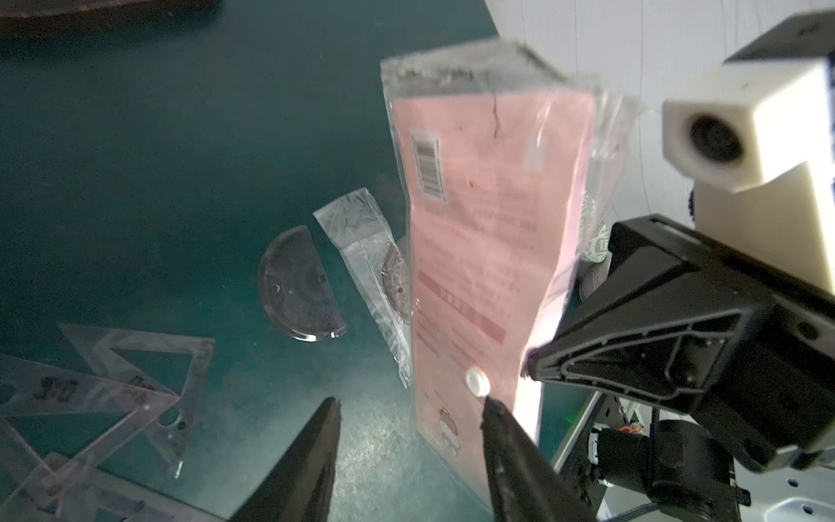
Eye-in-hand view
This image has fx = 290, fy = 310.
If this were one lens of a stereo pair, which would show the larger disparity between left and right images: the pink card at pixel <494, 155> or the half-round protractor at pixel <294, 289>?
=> the pink card
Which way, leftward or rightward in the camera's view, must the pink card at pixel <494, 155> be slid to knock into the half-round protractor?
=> leftward
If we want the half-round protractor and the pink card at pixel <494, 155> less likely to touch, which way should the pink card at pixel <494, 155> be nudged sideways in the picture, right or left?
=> right
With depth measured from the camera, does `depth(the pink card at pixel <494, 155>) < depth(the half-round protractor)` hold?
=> yes
